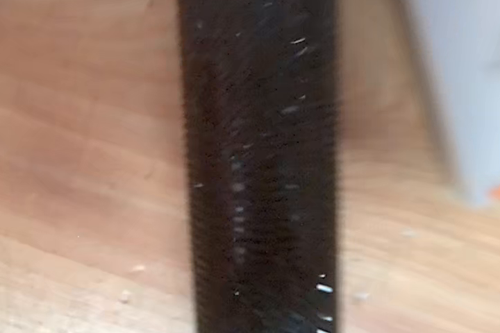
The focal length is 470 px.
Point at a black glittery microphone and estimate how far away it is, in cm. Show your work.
Pixel: (260, 168)
Opposite edges: (189, 188), (338, 186)
Span in pixels = sqrt((338 - 189)**2 + (188 - 186)**2) = 149 px
Physical span ~ 3.5 cm
Depth = focal length * physical span / span in pixels = 470 * 3.5 / 149 = 11.0 cm
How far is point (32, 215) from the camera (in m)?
0.13
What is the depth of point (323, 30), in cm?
10.5
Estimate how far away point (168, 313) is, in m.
0.14
